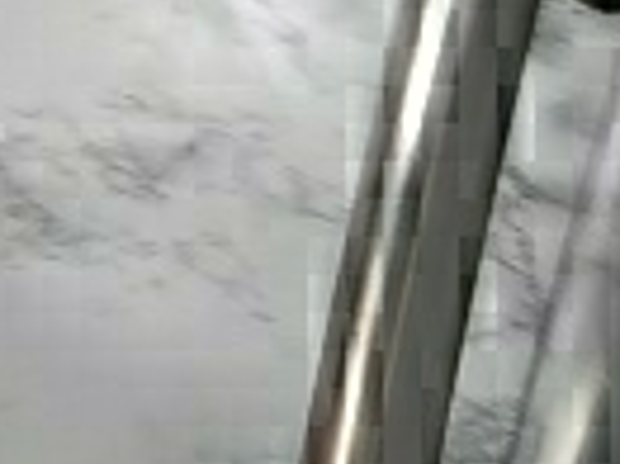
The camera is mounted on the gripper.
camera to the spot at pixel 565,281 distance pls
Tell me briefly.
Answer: The camera is 37.9 cm from the spot at pixel 565,281.
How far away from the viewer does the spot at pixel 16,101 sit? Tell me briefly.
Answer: I'd say 41.8 cm.
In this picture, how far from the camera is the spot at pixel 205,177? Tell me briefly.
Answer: Depth: 41.0 cm.
